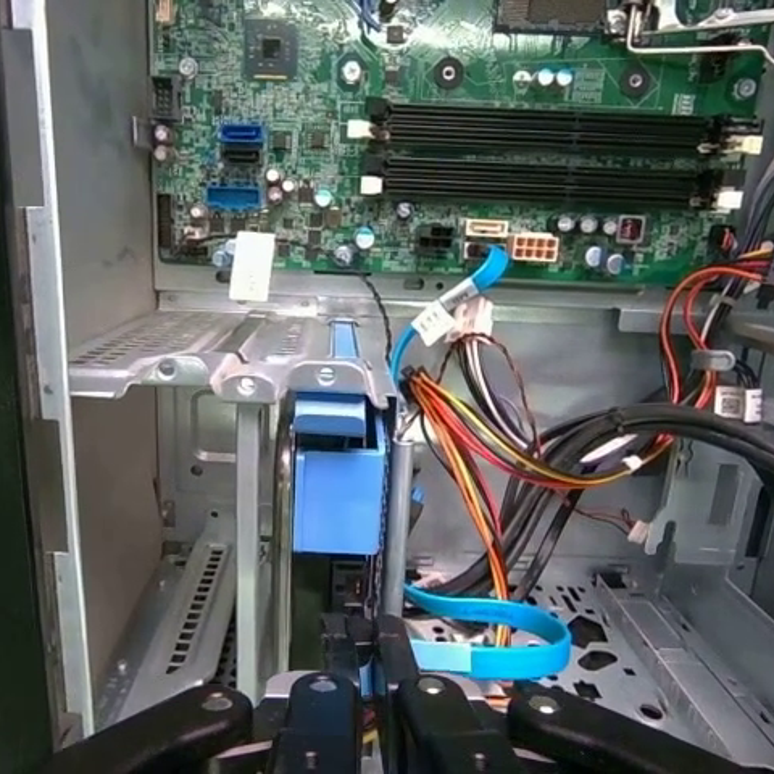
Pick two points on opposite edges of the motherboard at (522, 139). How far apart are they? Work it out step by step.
Physical size ≈ 23.5 cm
Edge pixels: (154, 131), (758, 145)
Apparent size = √((758 − 154)² + (145 − 131)²) = 604 px
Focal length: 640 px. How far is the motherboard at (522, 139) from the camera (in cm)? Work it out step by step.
Distance = focal length × physical size / apparent size = 640 × 23.5 / 604 = 24.9 cm
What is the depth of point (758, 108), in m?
0.263
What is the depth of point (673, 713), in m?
0.233
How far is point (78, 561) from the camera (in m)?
0.148
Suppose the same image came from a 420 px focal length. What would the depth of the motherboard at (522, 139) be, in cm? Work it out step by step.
Distance = focal length × physical size / apparent size = 420 × 23.5 / 604 = 16.3 cm
